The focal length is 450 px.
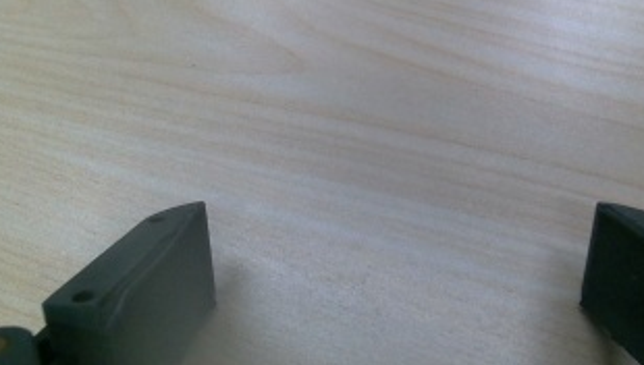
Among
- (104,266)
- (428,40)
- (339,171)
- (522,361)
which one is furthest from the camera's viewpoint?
(428,40)

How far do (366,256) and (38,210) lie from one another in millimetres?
84

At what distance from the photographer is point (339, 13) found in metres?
0.15

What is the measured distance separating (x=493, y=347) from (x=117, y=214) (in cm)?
9.6

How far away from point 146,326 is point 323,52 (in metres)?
0.10

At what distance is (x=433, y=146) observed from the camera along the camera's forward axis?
122 mm

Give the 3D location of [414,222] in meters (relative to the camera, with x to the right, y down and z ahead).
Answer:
(0.023, 0.010, 0.111)

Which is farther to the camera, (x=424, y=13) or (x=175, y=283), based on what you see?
(x=424, y=13)

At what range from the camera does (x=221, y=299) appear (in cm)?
10.5

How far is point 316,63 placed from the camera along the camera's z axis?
0.457 feet

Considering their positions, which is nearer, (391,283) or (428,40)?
(391,283)

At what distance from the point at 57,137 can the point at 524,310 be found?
0.426 feet

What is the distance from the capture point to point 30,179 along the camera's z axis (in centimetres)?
12.4

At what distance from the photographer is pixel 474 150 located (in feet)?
0.40

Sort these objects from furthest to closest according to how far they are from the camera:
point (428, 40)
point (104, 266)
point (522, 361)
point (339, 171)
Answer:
point (428, 40), point (339, 171), point (522, 361), point (104, 266)

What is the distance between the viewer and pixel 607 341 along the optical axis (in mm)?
94

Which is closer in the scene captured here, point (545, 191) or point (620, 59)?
point (545, 191)

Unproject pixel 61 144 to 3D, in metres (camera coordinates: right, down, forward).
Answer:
(-0.071, -0.010, 0.130)

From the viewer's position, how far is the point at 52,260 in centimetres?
11.2

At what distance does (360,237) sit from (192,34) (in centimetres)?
8.7

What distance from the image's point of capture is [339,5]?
15.1cm

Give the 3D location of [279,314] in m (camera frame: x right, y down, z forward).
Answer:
(-0.009, 0.030, 0.102)

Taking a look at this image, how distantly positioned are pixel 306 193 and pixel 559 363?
0.07 meters
